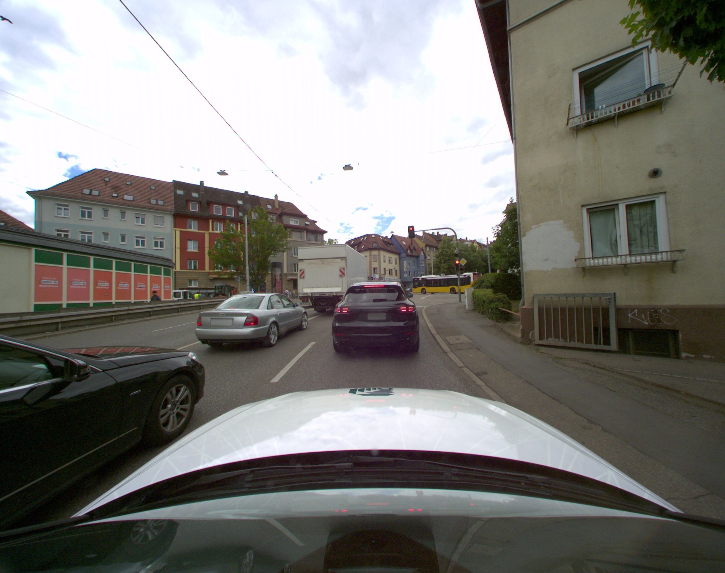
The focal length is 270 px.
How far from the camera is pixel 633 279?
5.30 m

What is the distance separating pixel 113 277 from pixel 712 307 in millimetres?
21771

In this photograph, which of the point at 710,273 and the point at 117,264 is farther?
the point at 117,264

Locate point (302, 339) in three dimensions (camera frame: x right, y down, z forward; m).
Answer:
(-1.86, 1.52, 7.70)

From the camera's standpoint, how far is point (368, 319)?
5.71 metres

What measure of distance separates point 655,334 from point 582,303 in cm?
128

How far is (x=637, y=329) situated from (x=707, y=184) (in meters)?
2.75

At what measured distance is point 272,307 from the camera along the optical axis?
7331 millimetres

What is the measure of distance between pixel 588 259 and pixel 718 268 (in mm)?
1779

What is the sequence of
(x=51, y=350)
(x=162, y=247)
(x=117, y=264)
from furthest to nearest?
(x=162, y=247) → (x=117, y=264) → (x=51, y=350)

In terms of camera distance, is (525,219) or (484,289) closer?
(525,219)

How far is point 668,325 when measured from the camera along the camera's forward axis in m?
4.94

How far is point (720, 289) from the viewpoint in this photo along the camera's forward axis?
4.68 metres

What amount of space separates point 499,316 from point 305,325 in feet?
21.2

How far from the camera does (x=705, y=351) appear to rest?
4697mm

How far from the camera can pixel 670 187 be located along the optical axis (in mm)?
5035

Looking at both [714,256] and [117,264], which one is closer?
[714,256]

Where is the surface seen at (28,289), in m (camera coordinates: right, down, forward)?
(-13.45, 0.18, 10.76)

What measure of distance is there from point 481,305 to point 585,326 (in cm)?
484

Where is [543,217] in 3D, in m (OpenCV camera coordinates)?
(3.99, -1.51, 6.16)

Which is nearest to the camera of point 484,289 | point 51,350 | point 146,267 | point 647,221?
point 51,350

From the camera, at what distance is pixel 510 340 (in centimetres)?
642

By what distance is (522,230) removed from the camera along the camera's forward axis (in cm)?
638
